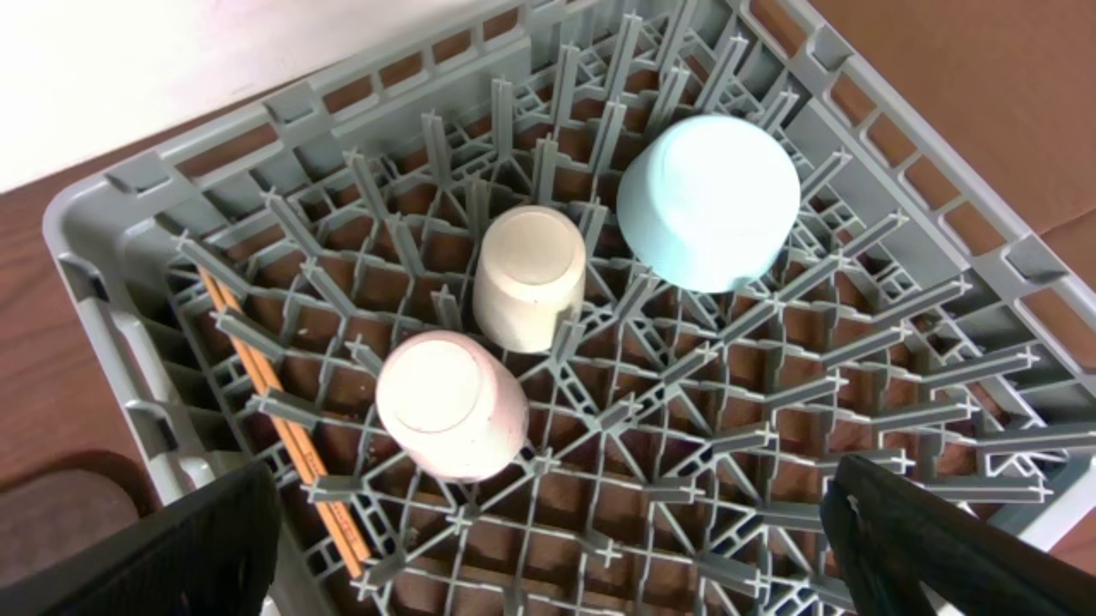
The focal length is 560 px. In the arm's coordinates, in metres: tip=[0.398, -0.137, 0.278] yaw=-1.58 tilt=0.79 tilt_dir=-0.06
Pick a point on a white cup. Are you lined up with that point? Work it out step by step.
White cup: pixel (451, 396)
Where the gripper would land, going straight down: (520, 515)
Gap right in the picture ≈ -0.034 m
Gap up in the picture ≈ 0.051 m
Picture right, in the arm's axes = (cos(yaw), sin(yaw)) = (cos(-1.58), sin(-1.58)) = (-0.009, -1.000)
Picture up, in the arm's axes = (-sin(yaw), cos(yaw)) = (1.000, -0.009)
Move = gap right * picture right + gap up * picture up = -0.034 * (-0.009, -1.000) + 0.051 * (1.000, -0.009) = (0.051, 0.034) m
Target = tip + move = (0.398, -0.137) + (0.051, 0.034) = (0.449, -0.103) m
Distance to move = sqrt(0.051^2 + 0.034^2) = 0.061 m
Lined up (within 0.02 m)? 0.061 >= 0.02, so no
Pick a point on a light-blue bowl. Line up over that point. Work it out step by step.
Light-blue bowl: pixel (709, 185)
Where the gripper would land, going straight down: (520, 515)
Gap right in the picture ≈ 0.109 m
Gap up in the picture ≈ 0.188 m
Picture right, in the arm's axes = (cos(yaw), sin(yaw)) = (cos(-1.58), sin(-1.58)) = (-0.009, -1.000)
Picture up, in the arm's axes = (-sin(yaw), cos(yaw)) = (1.000, -0.009)
Move = gap right * picture right + gap up * picture up = 0.109 * (-0.009, -1.000) + 0.188 * (1.000, -0.009) = (0.187, -0.111) m
Target = tip + move = (0.398, -0.137) + (0.187, -0.111) = (0.585, -0.248) m
Distance to move = sqrt(0.187^2 + (-0.111)^2) = 0.217 m
Already lined up (within 0.02 m)? 0.217 >= 0.02, so no
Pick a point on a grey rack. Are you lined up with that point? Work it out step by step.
Grey rack: pixel (881, 353)
Where the gripper would land, going straight down: (520, 515)
Gap right in the picture ≈ 0.252 m
Gap up in the picture ≈ 0.109 m
Picture right, in the arm's axes = (cos(yaw), sin(yaw)) = (cos(-1.58), sin(-1.58)) = (-0.009, -1.000)
Picture up, in the arm's axes = (-sin(yaw), cos(yaw)) = (1.000, -0.009)
Move = gap right * picture right + gap up * picture up = 0.252 * (-0.009, -1.000) + 0.109 * (1.000, -0.009) = (0.107, -0.253) m
Target = tip + move = (0.398, -0.137) + (0.107, -0.253) = (0.505, -0.390) m
Distance to move = sqrt(0.107^2 + (-0.253)^2) = 0.275 m
Lined up (within 0.02 m)? 0.275 >= 0.02, so no
